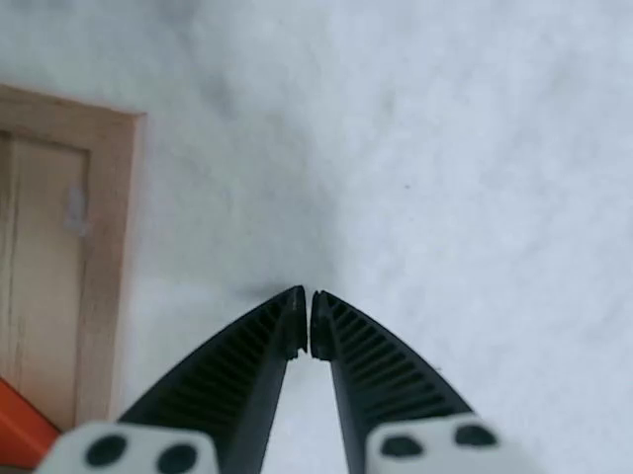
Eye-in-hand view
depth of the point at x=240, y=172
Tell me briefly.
Depth: 11.1 centimetres.
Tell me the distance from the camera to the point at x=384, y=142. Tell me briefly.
It's about 10.9 centimetres away.
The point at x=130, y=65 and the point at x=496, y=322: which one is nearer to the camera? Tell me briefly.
The point at x=130, y=65 is in front.
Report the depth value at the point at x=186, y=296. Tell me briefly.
Close to 12.2 centimetres.
